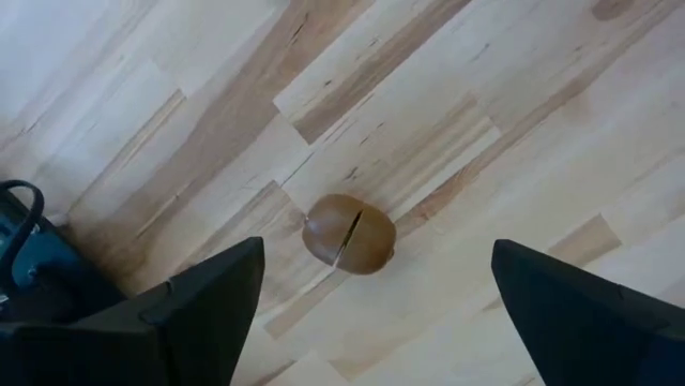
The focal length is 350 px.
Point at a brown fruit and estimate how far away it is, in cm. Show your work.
Location: (348, 232)
Endpoints: (307, 218), (393, 250)
Apparent size = √((393 - 307)² + (250 - 218)²) = 92 px
True size ≈ 6.4 cm
Depth = focal length × true size / apparent size = 350 × 6.4 / 92 = 24.3 cm
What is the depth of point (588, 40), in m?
0.24
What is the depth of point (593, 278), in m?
0.07
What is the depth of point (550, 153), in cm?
25.7
